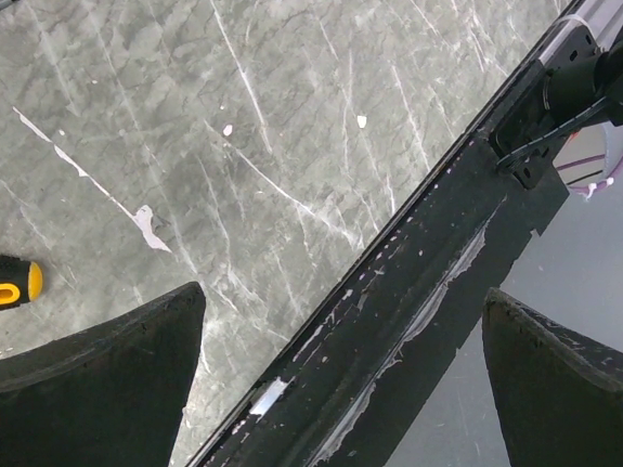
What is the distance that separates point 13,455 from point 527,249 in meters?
0.441

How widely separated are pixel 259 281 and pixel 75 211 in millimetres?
119

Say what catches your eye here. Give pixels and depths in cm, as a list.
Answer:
- table [283, 106]: 34.3 cm

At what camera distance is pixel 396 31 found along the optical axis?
0.385 meters

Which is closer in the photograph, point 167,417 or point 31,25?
point 167,417

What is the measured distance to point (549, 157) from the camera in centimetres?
44.6

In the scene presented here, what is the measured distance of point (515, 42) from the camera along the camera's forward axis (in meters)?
0.443

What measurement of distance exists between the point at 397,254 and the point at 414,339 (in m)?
0.071

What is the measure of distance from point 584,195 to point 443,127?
19.7 centimetres

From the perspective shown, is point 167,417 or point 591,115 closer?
point 167,417

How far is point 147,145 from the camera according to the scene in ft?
1.002

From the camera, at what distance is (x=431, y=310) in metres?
0.384

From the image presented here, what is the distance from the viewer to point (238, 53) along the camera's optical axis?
13.04 inches

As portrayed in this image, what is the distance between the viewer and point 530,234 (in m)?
0.436

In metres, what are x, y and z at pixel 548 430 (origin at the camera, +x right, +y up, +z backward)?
(0.049, -0.041, -0.090)

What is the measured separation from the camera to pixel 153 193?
1.003 feet

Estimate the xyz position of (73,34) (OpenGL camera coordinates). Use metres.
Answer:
(-0.140, 0.118, -0.292)

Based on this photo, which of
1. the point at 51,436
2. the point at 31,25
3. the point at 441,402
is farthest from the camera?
the point at 441,402
